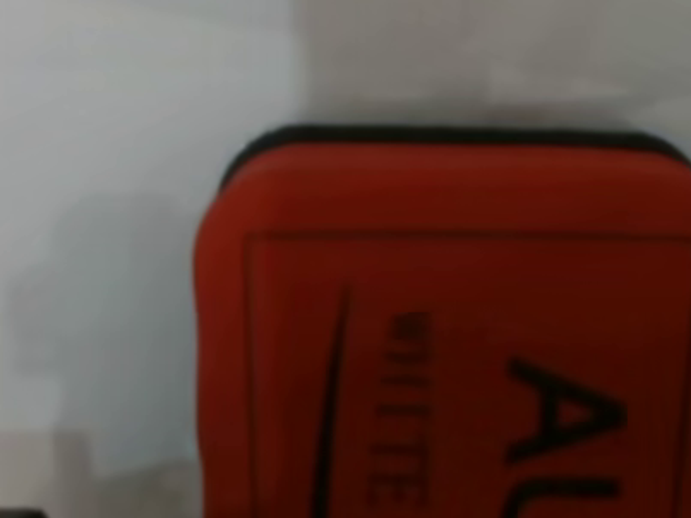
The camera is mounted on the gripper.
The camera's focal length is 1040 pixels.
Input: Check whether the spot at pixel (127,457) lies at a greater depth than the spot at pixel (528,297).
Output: Yes.
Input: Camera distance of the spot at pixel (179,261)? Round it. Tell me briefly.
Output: 13 cm from the camera.
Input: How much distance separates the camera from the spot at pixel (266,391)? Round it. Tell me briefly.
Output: Maybe 12 cm.
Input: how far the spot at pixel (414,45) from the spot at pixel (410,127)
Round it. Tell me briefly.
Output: I get 1 cm.
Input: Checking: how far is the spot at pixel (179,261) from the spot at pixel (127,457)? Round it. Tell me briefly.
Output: Best guess: 3 cm.
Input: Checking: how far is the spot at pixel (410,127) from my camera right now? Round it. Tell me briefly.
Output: Its depth is about 13 cm.
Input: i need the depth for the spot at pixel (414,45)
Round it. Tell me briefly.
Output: That's 12 cm.
